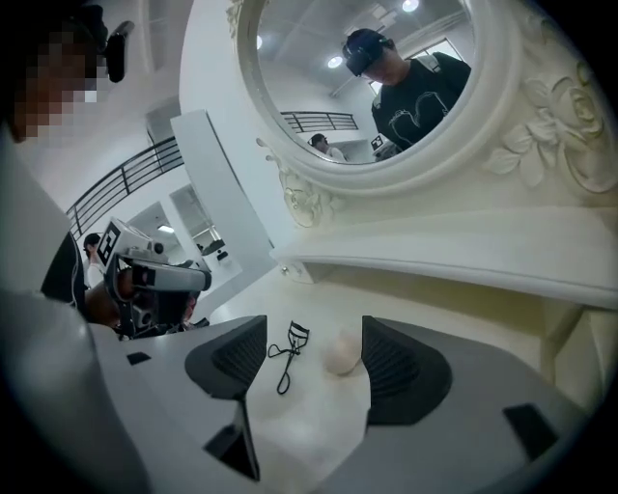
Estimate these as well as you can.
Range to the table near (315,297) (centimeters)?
29.7 cm
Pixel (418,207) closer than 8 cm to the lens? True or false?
False
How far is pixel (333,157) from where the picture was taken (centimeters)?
27.8 cm
